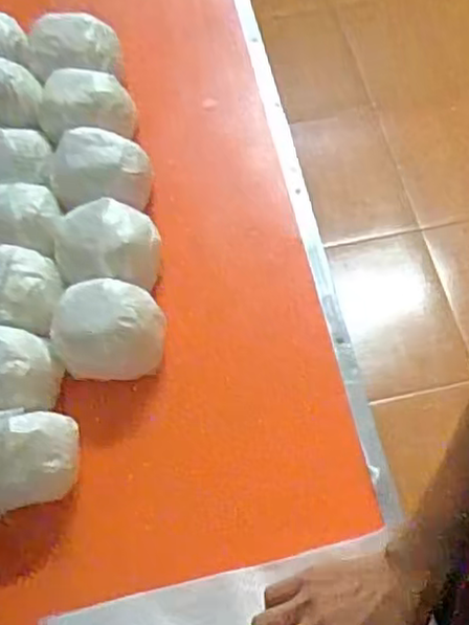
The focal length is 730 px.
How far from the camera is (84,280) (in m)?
0.621

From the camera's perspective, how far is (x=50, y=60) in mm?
769

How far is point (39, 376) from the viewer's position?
22.77 inches

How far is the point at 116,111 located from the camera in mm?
717

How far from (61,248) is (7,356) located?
10.4cm

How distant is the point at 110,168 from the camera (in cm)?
68.1

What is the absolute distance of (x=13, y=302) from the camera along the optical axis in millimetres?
604

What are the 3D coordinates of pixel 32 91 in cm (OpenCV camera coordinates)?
(-18.2, -19.5, 74.5)

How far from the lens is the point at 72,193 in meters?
0.681

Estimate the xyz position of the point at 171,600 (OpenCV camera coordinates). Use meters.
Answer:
(-0.045, 0.204, 0.497)

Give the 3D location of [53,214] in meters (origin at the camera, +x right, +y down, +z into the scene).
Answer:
(-0.149, -0.076, 0.658)

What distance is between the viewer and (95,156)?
67.9cm

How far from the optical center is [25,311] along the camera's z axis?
60.4cm
